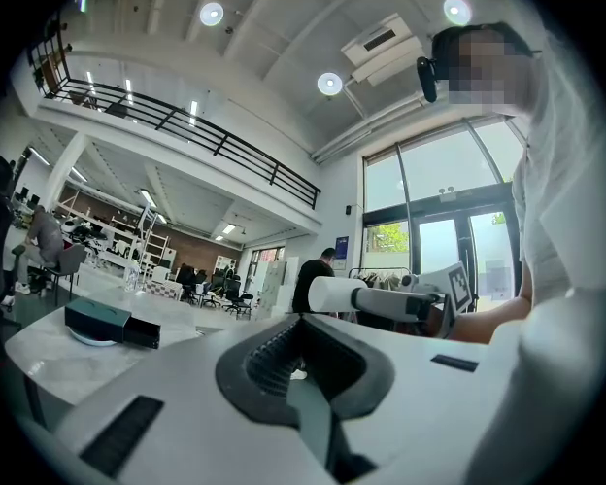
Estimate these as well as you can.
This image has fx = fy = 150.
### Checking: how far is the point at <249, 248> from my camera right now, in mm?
Somewhere near 5905 mm.

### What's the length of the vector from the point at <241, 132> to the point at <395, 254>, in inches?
About 156.9 in apart.

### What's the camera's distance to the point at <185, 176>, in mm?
Looks like 1869 mm.

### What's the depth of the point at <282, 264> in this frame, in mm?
Estimated at 3483 mm.

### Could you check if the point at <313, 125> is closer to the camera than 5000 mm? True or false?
true

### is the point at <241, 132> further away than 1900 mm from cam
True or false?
true

